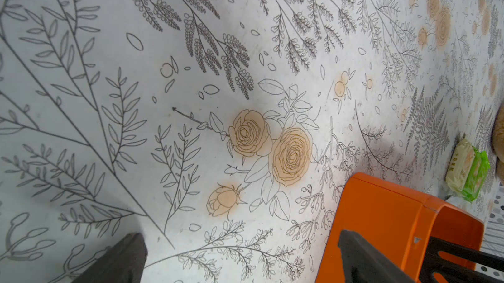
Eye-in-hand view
forward distance from the jaw tips along the gripper's axis to the pale packet at x=460, y=164: 19.1 centimeters
left or right from the gripper to the pale packet at x=460, y=164: Right
